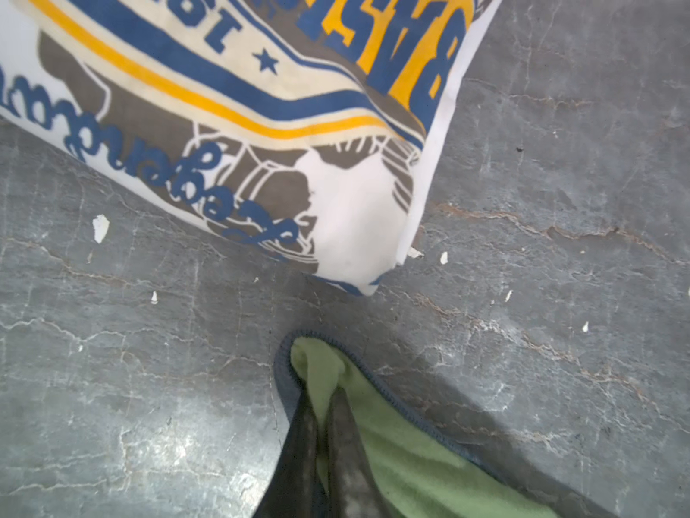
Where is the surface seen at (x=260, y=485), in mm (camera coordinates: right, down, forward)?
(-35, 85, 117)

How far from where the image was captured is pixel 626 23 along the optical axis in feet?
0.52

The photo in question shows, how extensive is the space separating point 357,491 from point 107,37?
0.375 ft

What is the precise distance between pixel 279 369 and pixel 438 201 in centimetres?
9.8

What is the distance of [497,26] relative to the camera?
0.479ft

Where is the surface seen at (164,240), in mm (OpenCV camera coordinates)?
(-75, -7, 115)

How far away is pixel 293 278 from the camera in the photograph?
0.403ft

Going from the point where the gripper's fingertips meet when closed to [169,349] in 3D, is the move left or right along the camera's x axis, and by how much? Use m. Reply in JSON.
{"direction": "left", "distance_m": 0.063}

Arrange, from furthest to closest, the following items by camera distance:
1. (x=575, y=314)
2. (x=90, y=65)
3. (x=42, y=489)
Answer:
(x=575, y=314) → (x=42, y=489) → (x=90, y=65)

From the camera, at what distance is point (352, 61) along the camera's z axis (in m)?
0.10

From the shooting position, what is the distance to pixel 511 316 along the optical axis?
0.14 meters

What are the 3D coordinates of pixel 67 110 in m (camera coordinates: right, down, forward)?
(-0.073, -0.037, 0.070)

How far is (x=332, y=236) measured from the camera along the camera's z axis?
84 mm

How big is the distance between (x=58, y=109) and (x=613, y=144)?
226mm

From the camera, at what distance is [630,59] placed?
0.16 meters

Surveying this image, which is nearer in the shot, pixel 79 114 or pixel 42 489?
pixel 79 114

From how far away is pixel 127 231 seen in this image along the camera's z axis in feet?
0.37

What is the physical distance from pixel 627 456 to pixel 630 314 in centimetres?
6.0

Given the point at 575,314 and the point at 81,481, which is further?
the point at 575,314

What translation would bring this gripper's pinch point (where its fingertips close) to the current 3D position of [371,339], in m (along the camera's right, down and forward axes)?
(0.019, -0.016, 0.032)

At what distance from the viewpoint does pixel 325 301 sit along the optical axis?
125 millimetres

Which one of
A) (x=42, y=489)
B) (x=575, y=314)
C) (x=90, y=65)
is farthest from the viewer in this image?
(x=575, y=314)

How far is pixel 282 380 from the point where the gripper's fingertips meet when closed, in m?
0.03

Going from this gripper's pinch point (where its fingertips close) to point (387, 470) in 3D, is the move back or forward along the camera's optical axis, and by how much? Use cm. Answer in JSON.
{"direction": "forward", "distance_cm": 2.6}

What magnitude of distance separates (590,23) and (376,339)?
18.6 cm

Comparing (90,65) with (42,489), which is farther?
(42,489)

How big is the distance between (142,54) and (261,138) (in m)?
0.04
